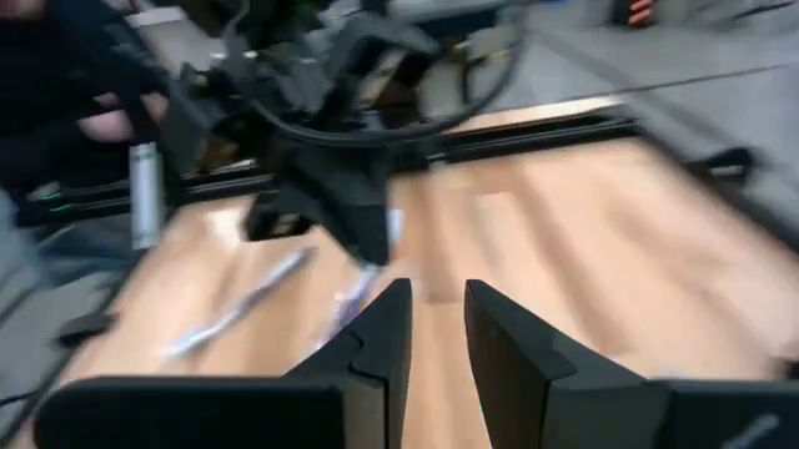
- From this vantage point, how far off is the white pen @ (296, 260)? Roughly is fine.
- 48 centimeters
